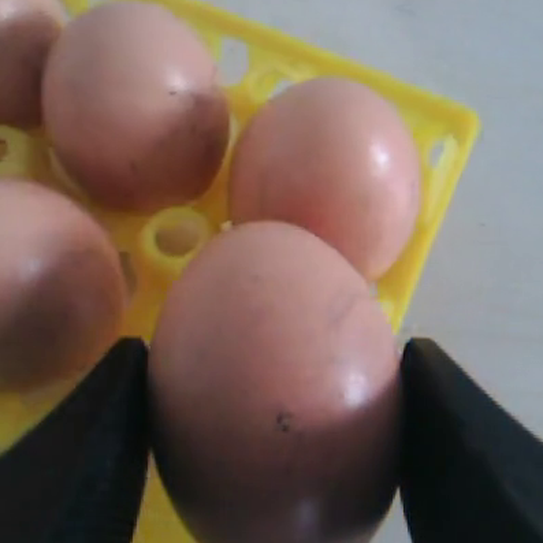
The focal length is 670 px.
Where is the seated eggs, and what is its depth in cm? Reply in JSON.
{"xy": [131, 99], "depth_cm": 13.6}
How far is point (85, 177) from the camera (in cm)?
14.6
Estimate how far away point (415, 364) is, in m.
0.11
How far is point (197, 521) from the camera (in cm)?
9.5
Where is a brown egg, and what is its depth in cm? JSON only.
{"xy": [275, 389], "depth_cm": 8.8}
